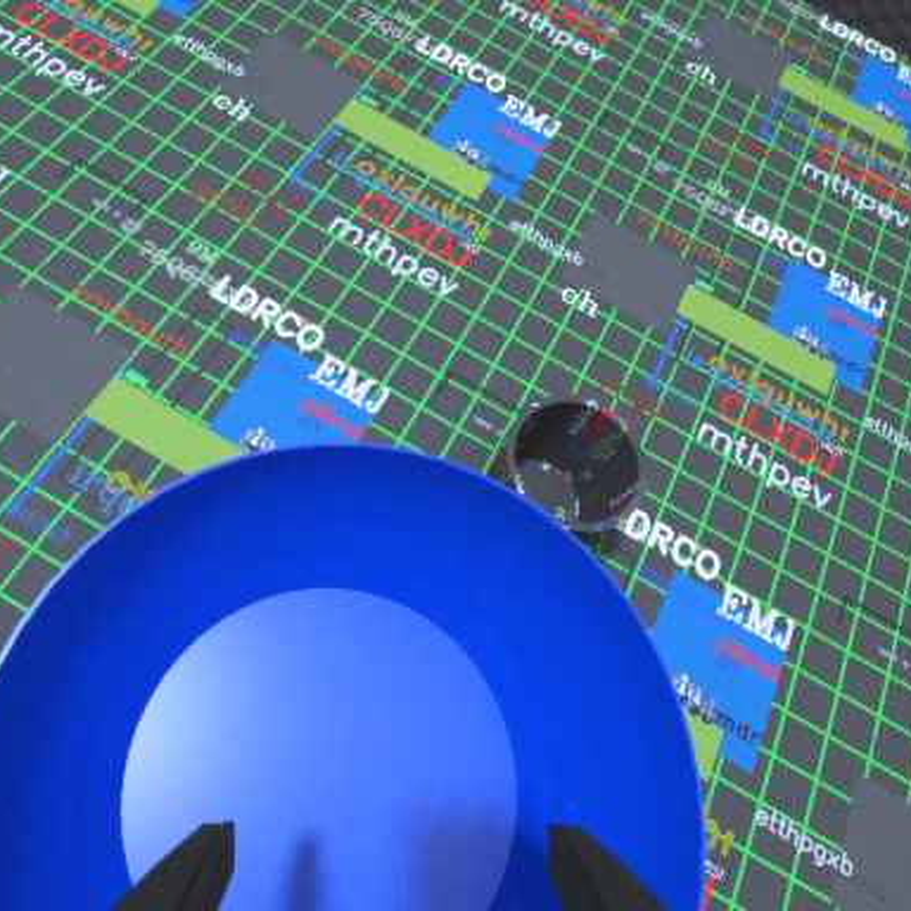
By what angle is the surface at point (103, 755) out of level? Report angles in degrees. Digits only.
62

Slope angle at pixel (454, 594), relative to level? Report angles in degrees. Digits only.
64

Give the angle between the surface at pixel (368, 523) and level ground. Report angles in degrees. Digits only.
68

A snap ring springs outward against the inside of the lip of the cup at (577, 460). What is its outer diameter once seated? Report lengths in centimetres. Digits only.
4

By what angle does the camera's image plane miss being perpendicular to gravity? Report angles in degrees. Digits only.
27

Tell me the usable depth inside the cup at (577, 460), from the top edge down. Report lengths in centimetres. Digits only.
4

